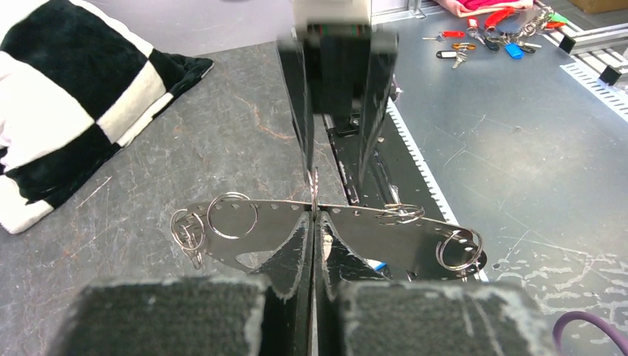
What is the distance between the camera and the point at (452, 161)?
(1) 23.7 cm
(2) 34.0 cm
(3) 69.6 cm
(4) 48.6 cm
(4) 48.6 cm
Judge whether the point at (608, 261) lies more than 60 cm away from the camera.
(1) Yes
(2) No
(2) No
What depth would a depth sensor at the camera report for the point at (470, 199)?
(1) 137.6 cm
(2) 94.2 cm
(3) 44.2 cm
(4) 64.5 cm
(3) 44.2 cm
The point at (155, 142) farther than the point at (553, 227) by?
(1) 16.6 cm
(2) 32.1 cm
(1) 16.6 cm
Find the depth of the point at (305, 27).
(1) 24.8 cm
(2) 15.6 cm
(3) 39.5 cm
(1) 24.8 cm
